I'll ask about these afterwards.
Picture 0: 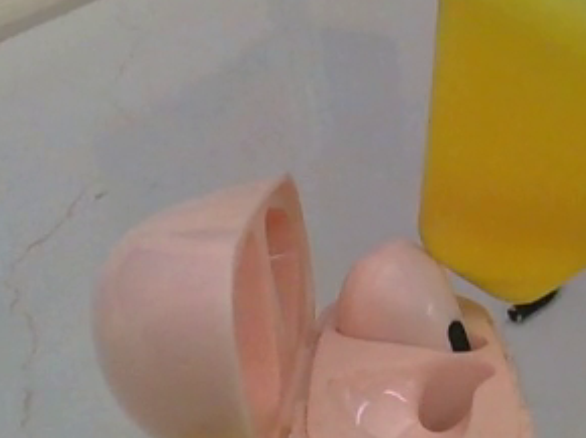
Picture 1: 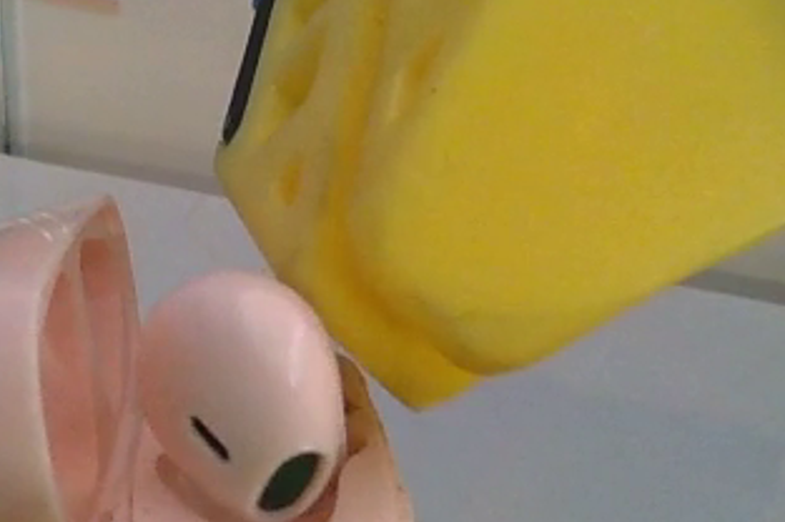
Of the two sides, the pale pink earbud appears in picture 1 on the left.
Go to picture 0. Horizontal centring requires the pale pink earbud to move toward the left.
